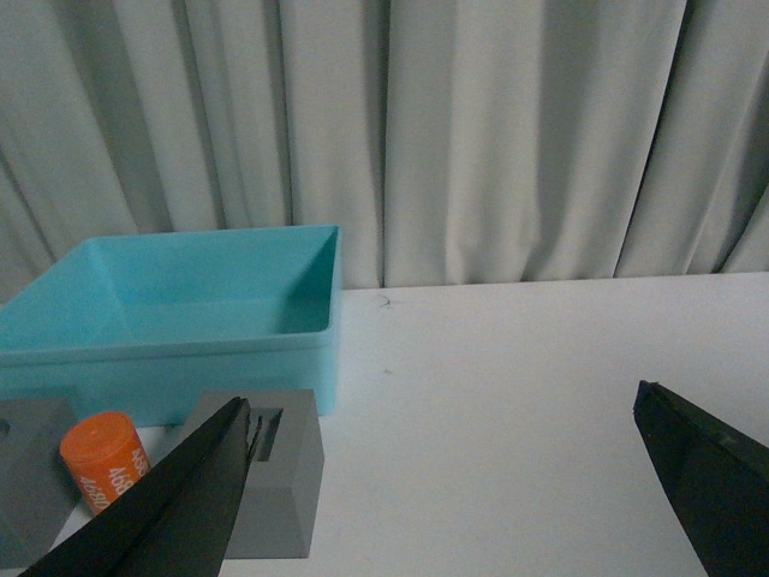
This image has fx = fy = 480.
Query: Looking through the camera, which side of the orange cylinder at (102, 451) does the gray cube at (279, 505) sit on, left or right?
A) left
B) right
Result: B
Query: Viewing this image upside down (turned, not mirrored), which side of the orange cylinder at (102, 451) is the gray cube at (279, 505) on, right or left?
A) right
B) left
Result: B
